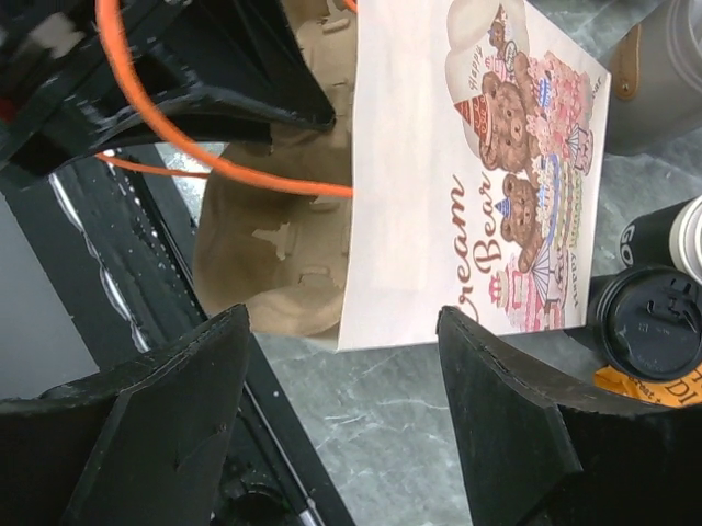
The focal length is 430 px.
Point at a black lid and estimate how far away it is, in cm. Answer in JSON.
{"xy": [652, 328], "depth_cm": 31.5}
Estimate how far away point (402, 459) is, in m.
0.431
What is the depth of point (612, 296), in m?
0.311
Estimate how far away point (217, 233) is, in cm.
22.2
